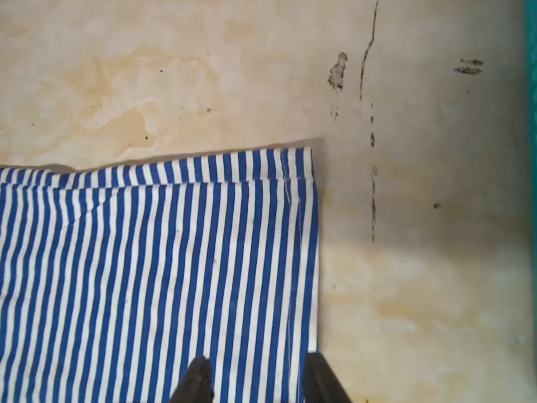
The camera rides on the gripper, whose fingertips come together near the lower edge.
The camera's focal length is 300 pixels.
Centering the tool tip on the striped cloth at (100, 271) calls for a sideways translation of 10.4 centimetres left.
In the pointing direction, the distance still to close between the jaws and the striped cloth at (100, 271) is 10.4 centimetres.
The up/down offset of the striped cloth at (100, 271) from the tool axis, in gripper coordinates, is 3.7 centimetres down.
